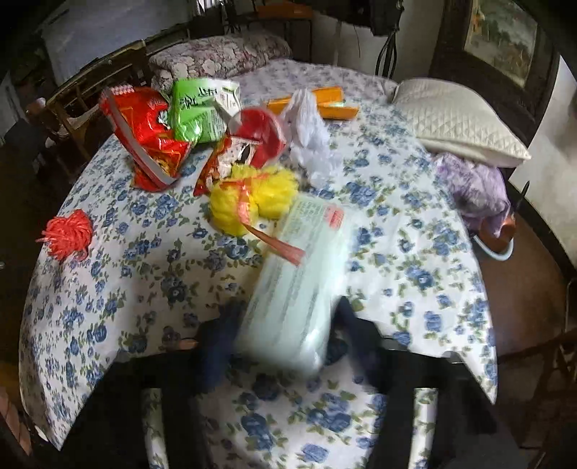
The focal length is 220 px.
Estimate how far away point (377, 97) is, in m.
0.70
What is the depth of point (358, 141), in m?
0.21
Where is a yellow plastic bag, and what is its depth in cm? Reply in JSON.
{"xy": [252, 198], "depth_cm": 13.3}
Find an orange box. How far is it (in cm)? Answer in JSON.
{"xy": [324, 105], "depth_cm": 21.5}
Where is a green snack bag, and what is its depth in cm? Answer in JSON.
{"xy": [202, 108], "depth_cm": 16.2}
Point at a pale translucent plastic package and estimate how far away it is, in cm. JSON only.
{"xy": [299, 284], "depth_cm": 10.9}
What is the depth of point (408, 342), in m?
0.11
